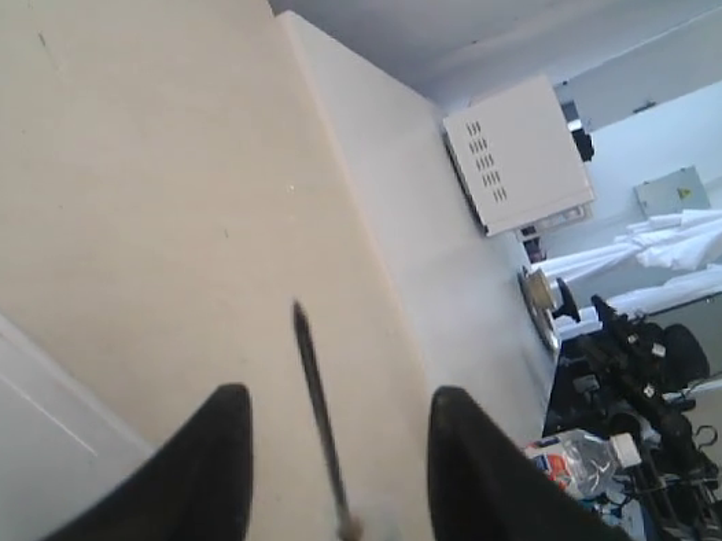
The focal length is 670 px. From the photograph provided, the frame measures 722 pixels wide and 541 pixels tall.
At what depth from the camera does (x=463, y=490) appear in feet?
0.32

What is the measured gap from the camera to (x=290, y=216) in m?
0.64

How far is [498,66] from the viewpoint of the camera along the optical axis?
1.88 metres

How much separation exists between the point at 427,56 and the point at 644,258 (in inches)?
93.67

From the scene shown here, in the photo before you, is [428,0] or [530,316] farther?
[530,316]

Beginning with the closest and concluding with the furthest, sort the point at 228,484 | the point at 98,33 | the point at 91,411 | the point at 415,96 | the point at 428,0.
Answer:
the point at 228,484
the point at 91,411
the point at 98,33
the point at 428,0
the point at 415,96

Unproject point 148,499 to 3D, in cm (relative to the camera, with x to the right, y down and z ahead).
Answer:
(-2.5, 2.7, 7.9)

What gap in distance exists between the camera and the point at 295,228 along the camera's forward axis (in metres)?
0.64

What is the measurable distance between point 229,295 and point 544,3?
1.34 m

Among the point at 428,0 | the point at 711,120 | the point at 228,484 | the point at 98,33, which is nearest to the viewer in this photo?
the point at 228,484

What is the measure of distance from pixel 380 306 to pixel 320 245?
0.13m

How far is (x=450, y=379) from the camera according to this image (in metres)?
0.92

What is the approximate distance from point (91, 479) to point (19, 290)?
96 millimetres

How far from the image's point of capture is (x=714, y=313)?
4.25 m

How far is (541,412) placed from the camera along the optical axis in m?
1.43

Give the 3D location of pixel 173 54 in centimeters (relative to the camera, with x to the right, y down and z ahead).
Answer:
(-15.5, -17.9, 55.2)

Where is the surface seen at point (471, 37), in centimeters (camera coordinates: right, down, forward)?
(26.3, -55.5, 161.3)

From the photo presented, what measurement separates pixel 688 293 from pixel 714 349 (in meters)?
0.93

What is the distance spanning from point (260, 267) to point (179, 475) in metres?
0.47

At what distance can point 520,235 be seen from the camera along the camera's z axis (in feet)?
7.02

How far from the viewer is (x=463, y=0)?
1.39m

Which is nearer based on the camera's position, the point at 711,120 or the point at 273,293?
the point at 273,293
